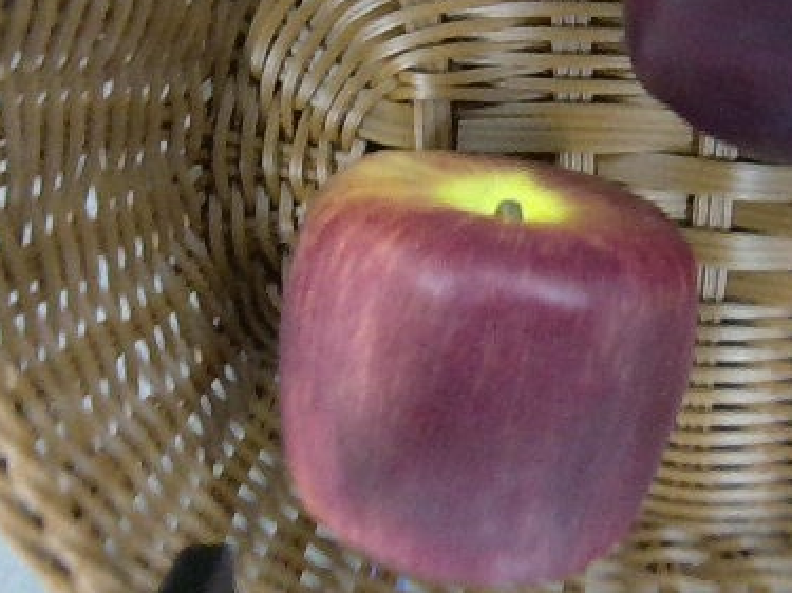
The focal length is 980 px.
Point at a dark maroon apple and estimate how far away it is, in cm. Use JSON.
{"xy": [488, 309], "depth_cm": 15.1}
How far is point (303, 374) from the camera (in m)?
0.170
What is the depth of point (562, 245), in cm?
15.4
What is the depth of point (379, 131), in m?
0.221
